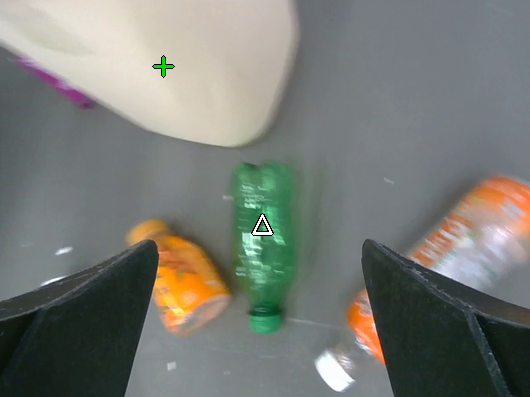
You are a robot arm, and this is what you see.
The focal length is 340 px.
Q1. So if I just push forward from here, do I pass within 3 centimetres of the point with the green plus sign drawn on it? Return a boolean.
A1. False

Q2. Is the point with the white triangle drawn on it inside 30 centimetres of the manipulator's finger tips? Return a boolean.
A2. True

